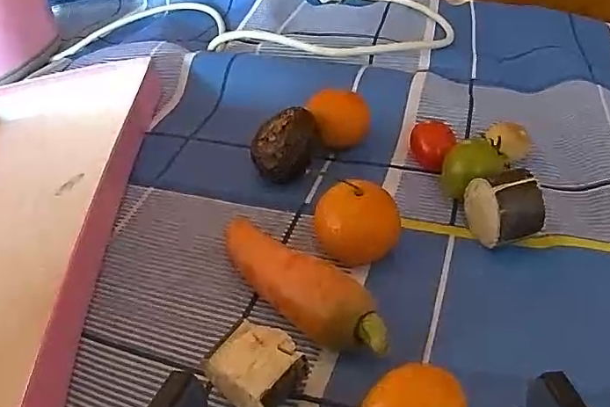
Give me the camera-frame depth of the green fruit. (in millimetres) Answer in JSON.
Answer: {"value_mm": 267}
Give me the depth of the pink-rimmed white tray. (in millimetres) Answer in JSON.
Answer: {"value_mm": 239}
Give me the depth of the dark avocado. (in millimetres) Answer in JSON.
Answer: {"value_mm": 282}
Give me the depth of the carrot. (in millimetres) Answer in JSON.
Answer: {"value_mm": 209}
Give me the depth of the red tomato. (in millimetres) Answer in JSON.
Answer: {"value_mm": 292}
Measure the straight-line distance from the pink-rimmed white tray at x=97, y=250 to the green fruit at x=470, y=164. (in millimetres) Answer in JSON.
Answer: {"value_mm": 190}
